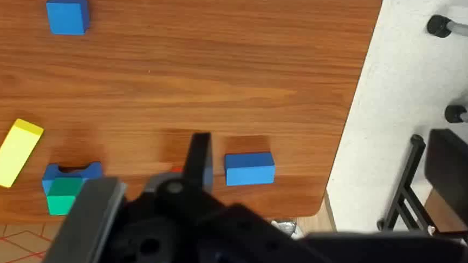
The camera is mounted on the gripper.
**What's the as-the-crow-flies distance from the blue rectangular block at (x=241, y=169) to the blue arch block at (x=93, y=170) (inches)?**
6.9 in

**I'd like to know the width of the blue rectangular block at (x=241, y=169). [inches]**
1.5 in

